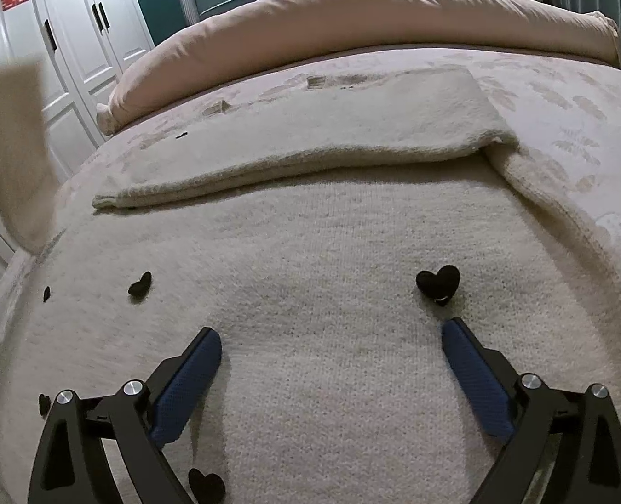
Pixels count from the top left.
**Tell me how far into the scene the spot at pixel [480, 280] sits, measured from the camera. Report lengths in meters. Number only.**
0.088

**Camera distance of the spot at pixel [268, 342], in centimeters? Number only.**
9.8

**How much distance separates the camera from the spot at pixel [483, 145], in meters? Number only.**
0.132

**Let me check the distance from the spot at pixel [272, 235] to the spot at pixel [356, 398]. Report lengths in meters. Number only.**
0.085

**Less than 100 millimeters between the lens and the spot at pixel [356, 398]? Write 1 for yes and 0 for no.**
1

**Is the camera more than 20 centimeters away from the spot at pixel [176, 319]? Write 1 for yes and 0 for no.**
0

